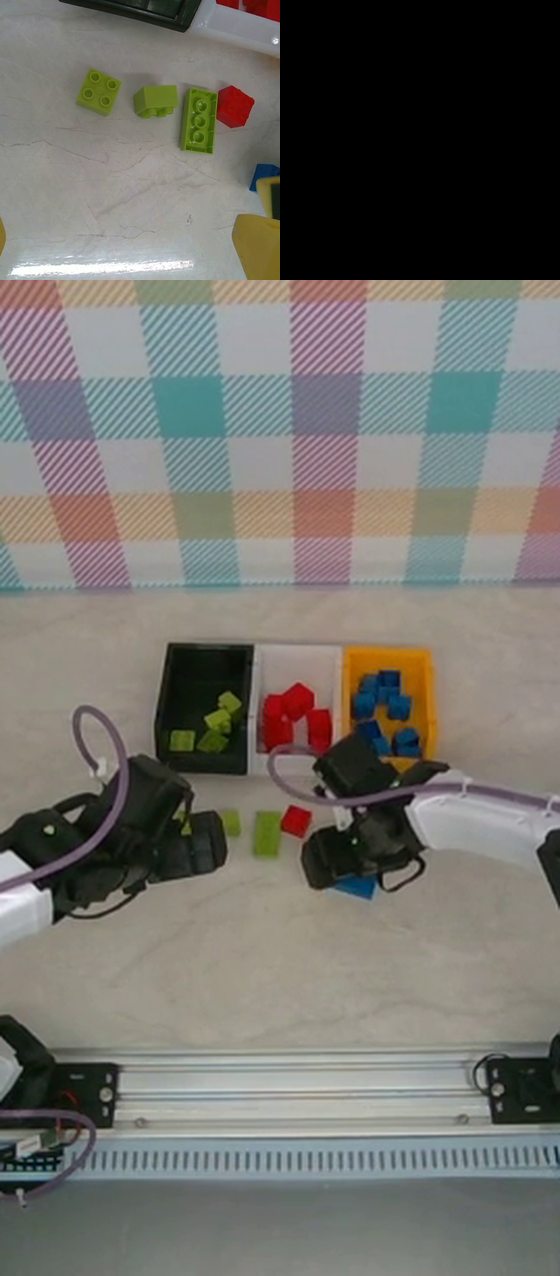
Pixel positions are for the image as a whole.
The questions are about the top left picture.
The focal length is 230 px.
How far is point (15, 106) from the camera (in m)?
0.203
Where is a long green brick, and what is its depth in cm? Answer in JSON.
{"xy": [199, 119], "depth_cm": 23.3}
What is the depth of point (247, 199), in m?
0.248
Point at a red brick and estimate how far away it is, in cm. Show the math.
Location: (235, 106)
Edge pixels: (224, 123), (240, 90)
Span in pixels = √((240 − 224)² + (123 − 90)²) = 37 px
Real span ≈ 3.7 cm
Depth = focal length × real span ÷ span in pixels = 230 × 3.7 ÷ 37 = 23.0 cm
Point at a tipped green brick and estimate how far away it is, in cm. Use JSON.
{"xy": [156, 101], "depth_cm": 19.9}
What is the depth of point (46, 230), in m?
0.202
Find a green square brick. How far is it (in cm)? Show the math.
Location: (99, 91)
Edge pixels: (91, 109), (106, 74)
Span in pixels = √((106 − 91)² + (109 − 74)²) = 38 px
Real span ≈ 3.4 cm
Depth = focal length × real span ÷ span in pixels = 230 × 3.4 ÷ 38 = 20.6 cm
